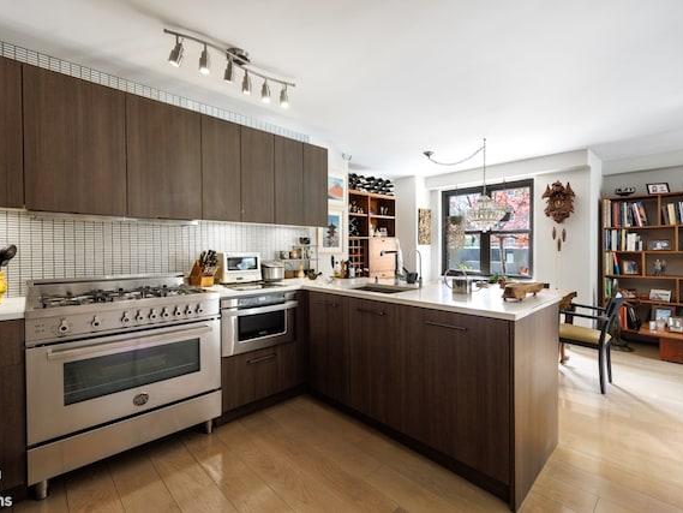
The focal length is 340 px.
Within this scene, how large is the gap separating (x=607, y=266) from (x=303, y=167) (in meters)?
4.05

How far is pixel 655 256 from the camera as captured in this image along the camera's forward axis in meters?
4.27

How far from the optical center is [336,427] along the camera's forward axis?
7.48 ft

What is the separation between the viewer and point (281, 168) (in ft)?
9.80

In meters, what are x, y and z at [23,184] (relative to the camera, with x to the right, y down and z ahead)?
(-1.72, -0.39, 1.83)

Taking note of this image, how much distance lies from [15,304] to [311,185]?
2240 mm

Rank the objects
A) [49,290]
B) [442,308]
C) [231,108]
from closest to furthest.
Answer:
1. [442,308]
2. [49,290]
3. [231,108]

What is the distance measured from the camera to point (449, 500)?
1.60 m

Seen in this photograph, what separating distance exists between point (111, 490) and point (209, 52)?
246 centimetres

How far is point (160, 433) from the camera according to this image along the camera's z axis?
6.54 feet

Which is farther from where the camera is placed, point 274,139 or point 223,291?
point 274,139

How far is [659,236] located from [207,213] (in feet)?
17.3

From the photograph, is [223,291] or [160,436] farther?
[223,291]

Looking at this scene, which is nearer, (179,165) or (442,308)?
(442,308)

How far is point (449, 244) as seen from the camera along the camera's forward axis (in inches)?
223

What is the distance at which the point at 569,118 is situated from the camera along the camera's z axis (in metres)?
3.06

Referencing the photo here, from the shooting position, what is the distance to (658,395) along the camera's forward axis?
108 inches

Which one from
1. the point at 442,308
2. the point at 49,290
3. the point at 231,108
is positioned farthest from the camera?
the point at 231,108

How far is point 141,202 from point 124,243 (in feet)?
1.39

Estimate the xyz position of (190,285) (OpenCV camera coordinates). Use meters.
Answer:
(-1.18, 0.23, 2.65)

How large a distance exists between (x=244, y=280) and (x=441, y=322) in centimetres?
172

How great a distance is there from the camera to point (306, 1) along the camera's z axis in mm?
1621

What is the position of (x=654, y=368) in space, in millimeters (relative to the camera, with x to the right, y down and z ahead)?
(3121, 1113, 3354)
